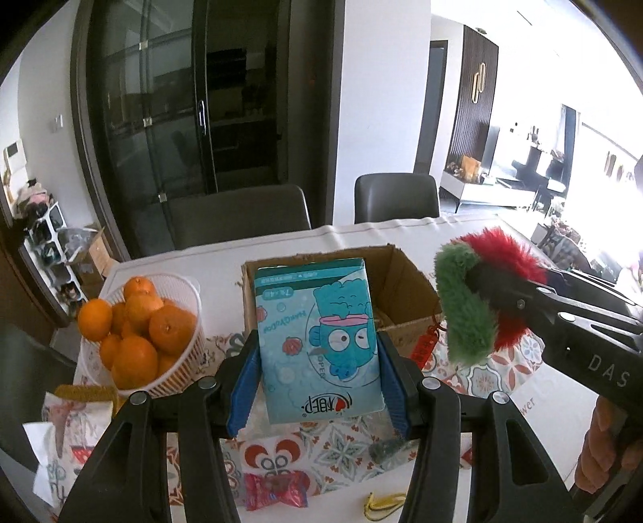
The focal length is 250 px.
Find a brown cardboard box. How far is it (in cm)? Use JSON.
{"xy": [405, 300], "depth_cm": 36.5}
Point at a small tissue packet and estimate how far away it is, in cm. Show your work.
Position in the image: (318, 338)
Endpoints: (260, 347), (375, 335)
Size in pixels = sqrt((375 - 260)^2 + (347 - 335)^2) = 116 px
Real size: about 5.0 cm
Distance = focal length * real size / size in pixels = 250 * 5.0 / 116 = 10.8 cm
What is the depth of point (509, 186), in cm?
245.0
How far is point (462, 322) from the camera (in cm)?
11.1
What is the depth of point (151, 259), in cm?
56.2
